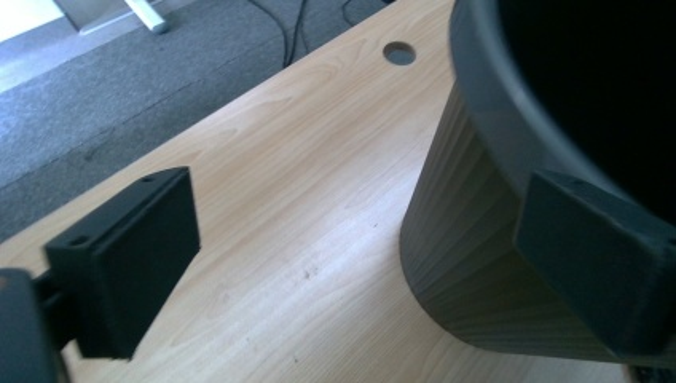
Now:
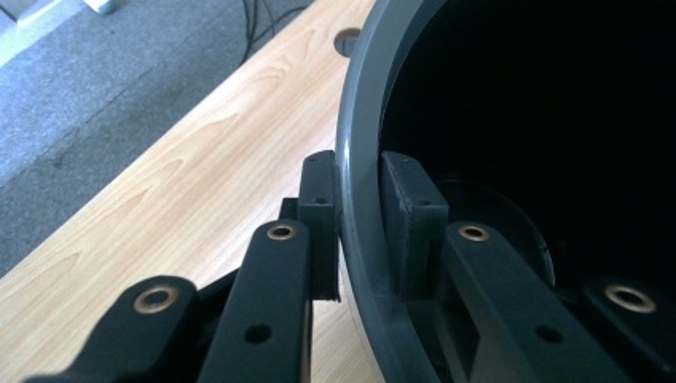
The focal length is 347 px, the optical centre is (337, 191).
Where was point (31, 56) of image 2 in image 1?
[84, 61]
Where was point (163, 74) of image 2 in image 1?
[201, 89]
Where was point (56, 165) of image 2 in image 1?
[87, 158]
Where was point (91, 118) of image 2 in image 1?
[128, 120]
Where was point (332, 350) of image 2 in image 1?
[363, 313]
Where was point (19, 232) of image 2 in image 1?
[38, 216]
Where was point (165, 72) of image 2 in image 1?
[203, 88]
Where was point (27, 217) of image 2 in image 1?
[49, 203]
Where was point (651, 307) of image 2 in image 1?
on the gripper
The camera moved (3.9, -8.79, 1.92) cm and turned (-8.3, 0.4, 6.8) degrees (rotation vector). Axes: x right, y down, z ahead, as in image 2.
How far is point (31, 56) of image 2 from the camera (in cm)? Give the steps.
In image 1: (84, 61)
Lens distortion: small
With the camera's turn undone = (84, 61) rotated by (8.3, -0.4, -6.8) degrees = (47, 33)
Shift in y = 33 - 56 = -23 px
Pixels from centre = 33 - 191 = -158 px
Depth = (focal length × move down - pixels from centre × move ahead) / shift = (347 × (-8.79) - (-158) × 1.92) / (-23) = (-3050.13 - (-303.36)) / (-23) = -2746.77 / (-23) = 119.4 cm
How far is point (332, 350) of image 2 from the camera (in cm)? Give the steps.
In image 1: (363, 313)
Lens distortion: small
With the camera's turn undone = (363, 313) rotated by (8.3, -0.4, -6.8) degrees = (370, 255)
Shift in y = 255 - 350 = -95 px
Pixels from centre = 255 - 191 = 64 px
Depth = (focal length × move down - pixels from centre × move ahead) / shift = (347 × (-8.79) - 64 × 1.92) / (-95) = (-3050.13 - 122.88) / (-95) = -3173.01 / (-95) = 33.4 cm
